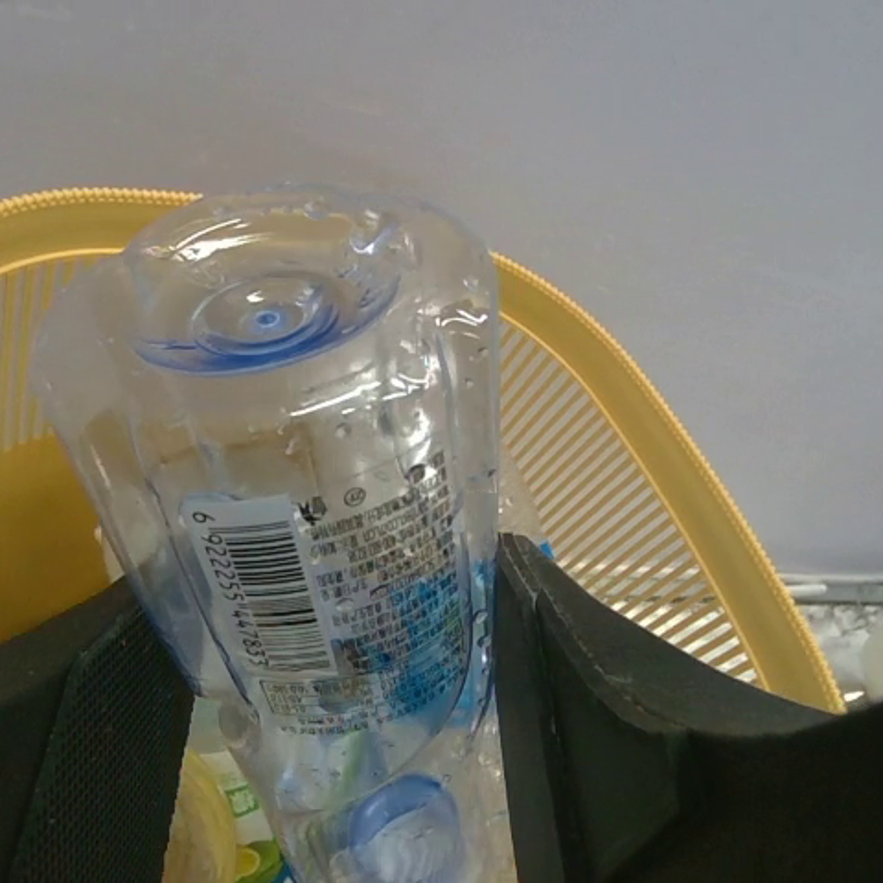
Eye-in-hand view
(1) From the jaws, how far left or right is the blue label at (x=431, y=631)?
Solution: 13 mm to the right
